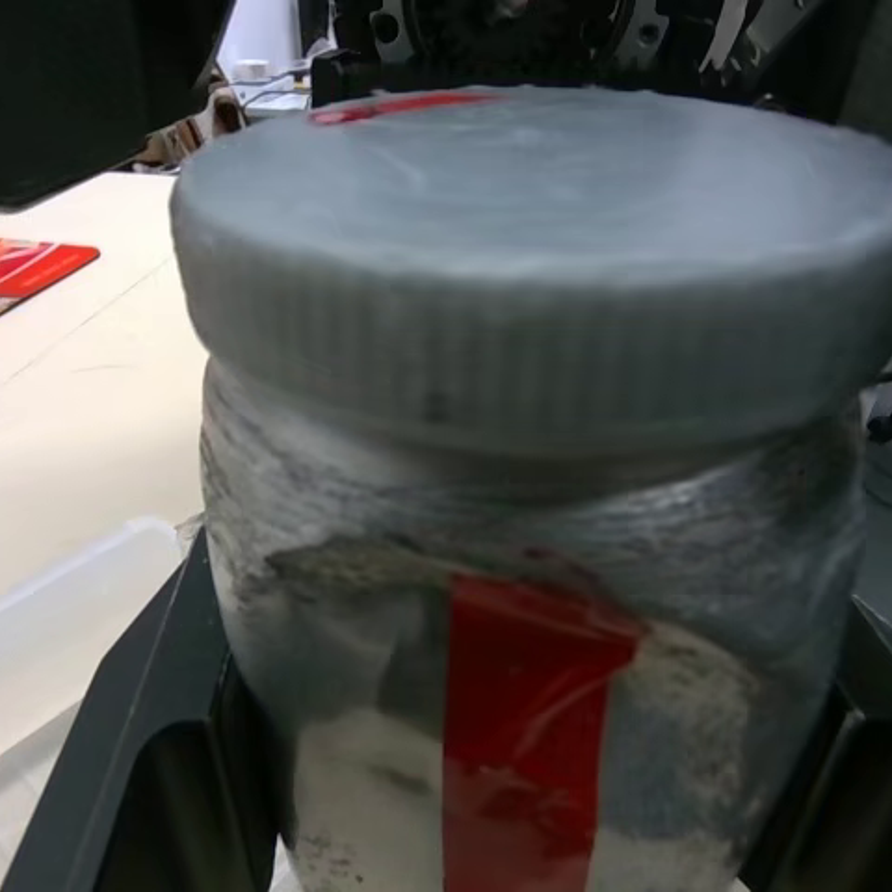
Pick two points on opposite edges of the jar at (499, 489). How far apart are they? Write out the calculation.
Physical span ≈ 5.4 cm
Opposite edges: (205, 489), (859, 489)
Apparent span = 859 - 205 = 654 px
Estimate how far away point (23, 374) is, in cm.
40.4
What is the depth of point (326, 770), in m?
0.060
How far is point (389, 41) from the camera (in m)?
0.121
